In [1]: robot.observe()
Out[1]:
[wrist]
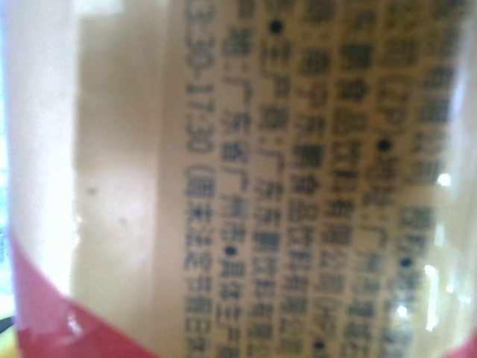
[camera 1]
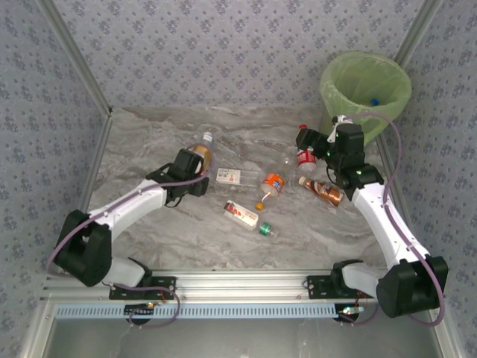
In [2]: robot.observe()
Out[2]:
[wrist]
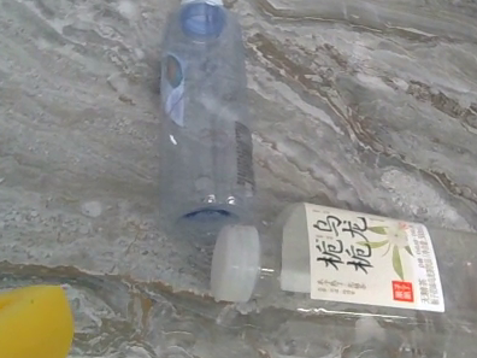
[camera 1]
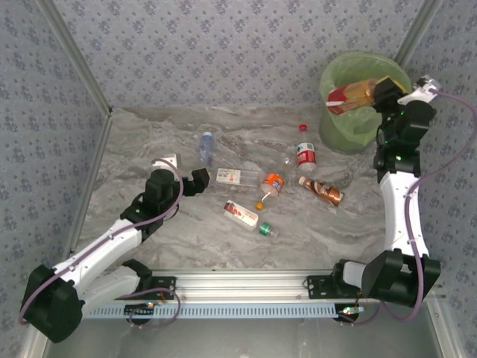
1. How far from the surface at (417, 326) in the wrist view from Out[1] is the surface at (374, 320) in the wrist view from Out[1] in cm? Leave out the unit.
1.0
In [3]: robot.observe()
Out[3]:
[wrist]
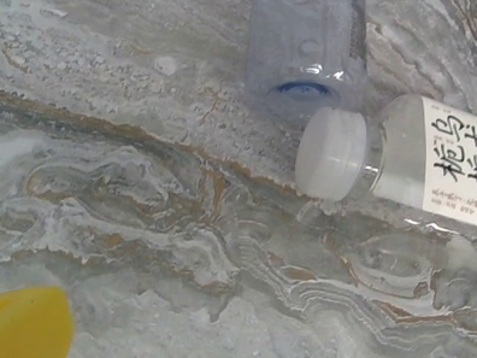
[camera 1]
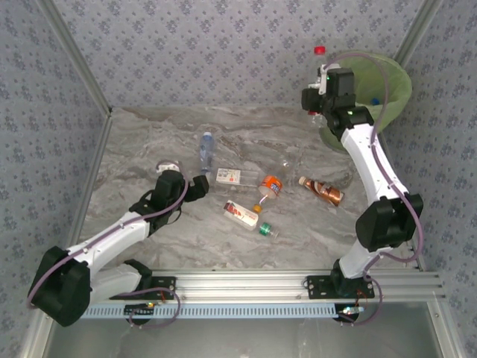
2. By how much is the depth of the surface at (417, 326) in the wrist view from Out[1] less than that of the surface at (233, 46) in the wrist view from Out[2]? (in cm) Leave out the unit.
26.0
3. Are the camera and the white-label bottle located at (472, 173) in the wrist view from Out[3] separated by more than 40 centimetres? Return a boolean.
false
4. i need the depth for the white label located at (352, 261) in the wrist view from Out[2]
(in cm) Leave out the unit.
25.5
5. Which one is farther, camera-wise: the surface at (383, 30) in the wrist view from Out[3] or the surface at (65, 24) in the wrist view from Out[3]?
surface at (383, 30) in the wrist view from Out[3]
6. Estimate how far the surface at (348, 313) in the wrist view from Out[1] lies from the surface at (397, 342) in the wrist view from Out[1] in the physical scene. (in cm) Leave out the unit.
1.1
